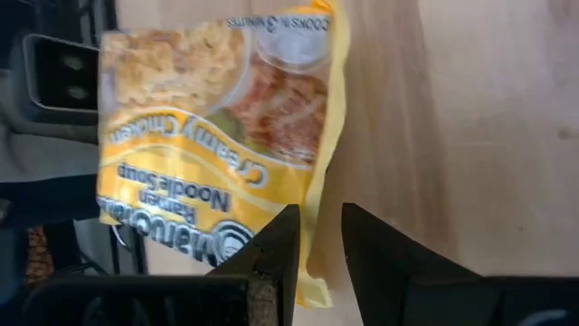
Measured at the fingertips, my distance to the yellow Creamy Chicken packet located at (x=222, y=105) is 5.7cm.
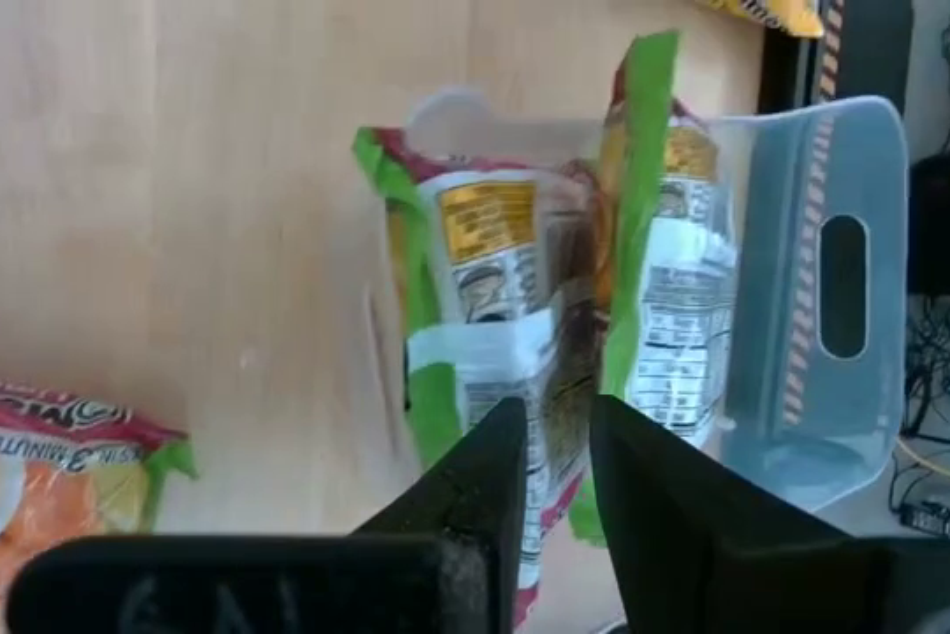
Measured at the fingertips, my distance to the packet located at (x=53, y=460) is 11.2cm.
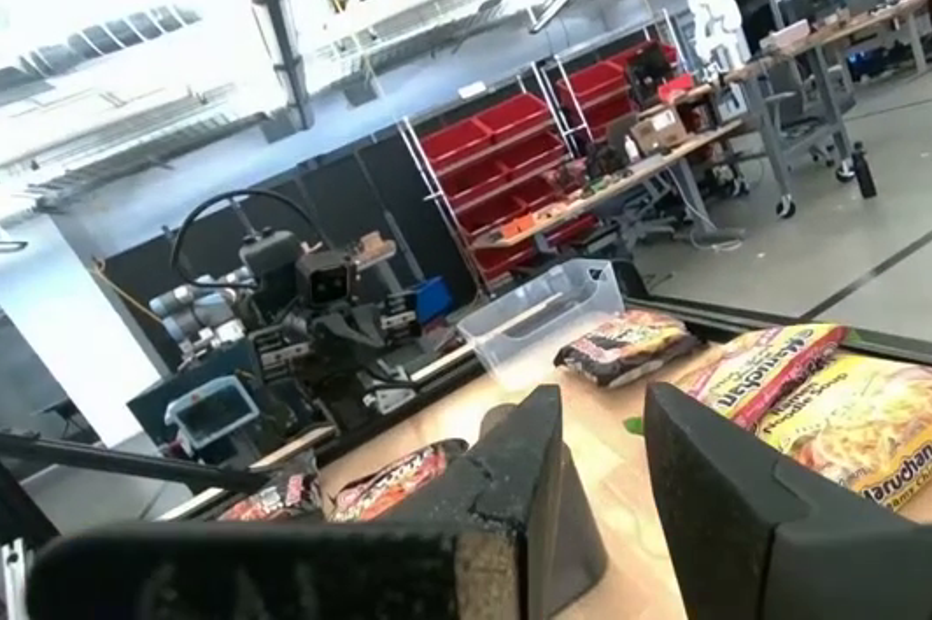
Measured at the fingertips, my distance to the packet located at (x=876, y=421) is 26.7cm.
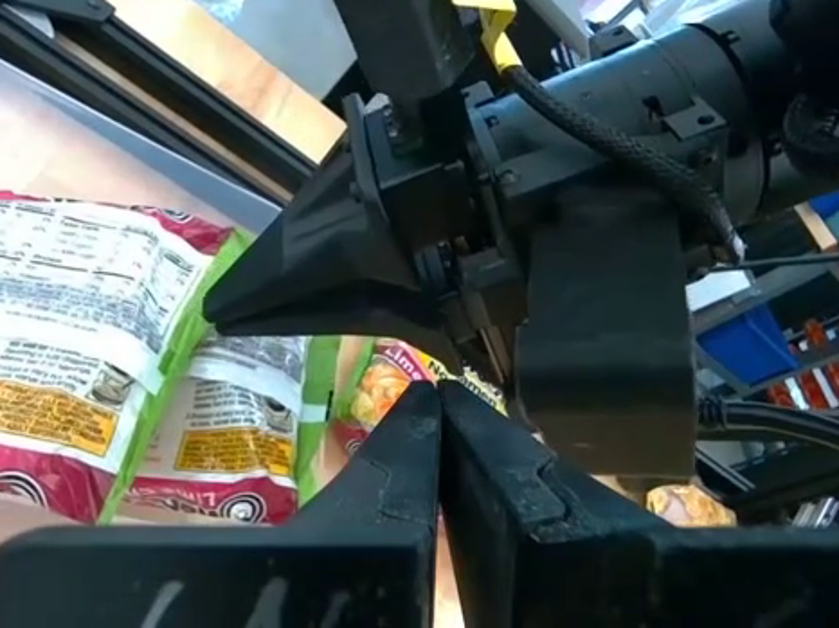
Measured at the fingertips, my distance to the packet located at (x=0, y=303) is 14.1cm.
